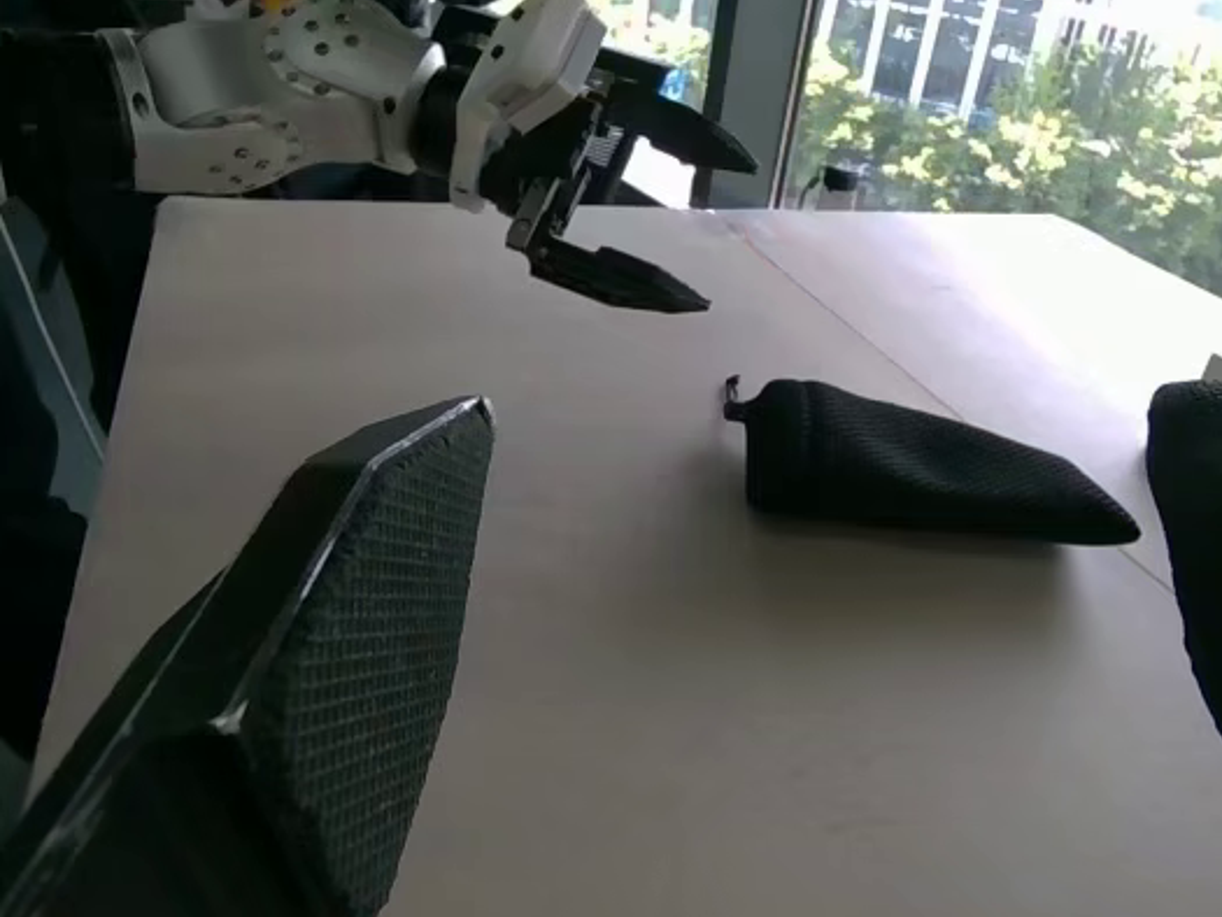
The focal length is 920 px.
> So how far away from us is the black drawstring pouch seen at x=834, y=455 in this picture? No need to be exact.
37 centimeters
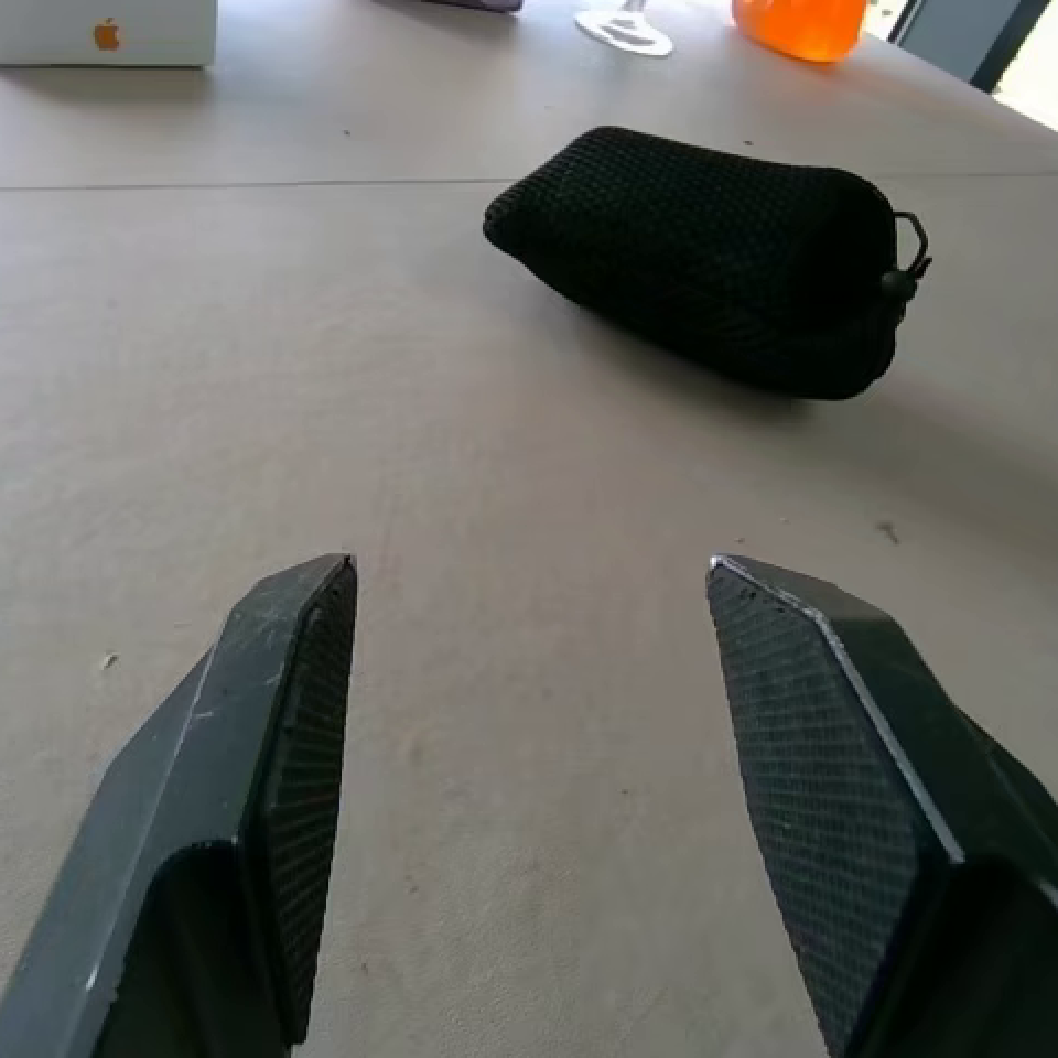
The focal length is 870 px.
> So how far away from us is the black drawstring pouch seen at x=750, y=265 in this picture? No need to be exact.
24 centimeters
